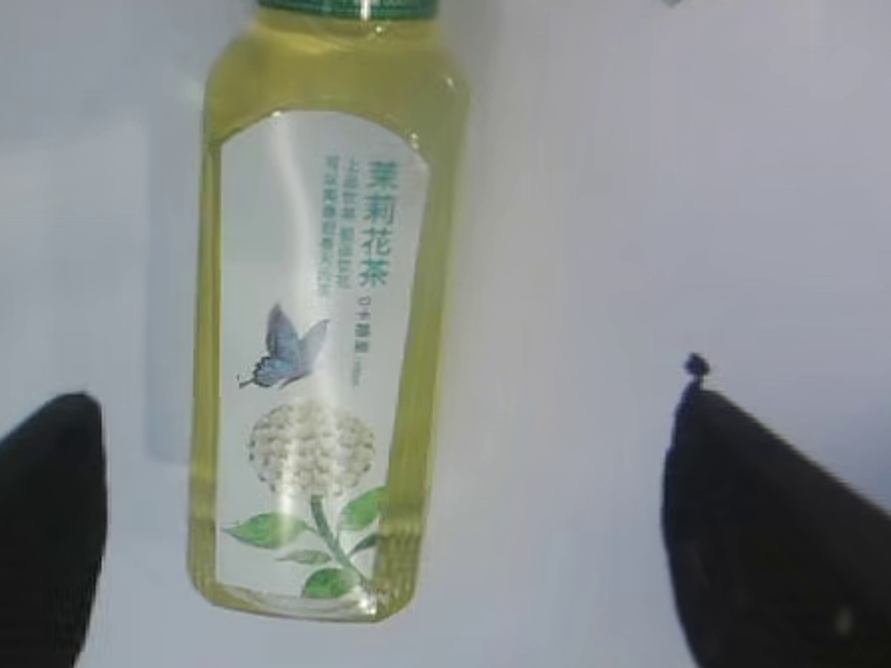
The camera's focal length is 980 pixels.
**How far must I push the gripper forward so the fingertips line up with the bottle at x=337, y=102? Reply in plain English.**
Along the gripper's pointing direction, the bottle at x=337, y=102 lies ahead of the fingertips by 9.3 cm.

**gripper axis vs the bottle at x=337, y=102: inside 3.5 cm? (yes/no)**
yes

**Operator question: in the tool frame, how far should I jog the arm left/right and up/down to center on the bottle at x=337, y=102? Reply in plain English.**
The alignment correction needed for the bottle at x=337, y=102 in the end effector's frame is 0.9 cm left and 2.1 cm up.

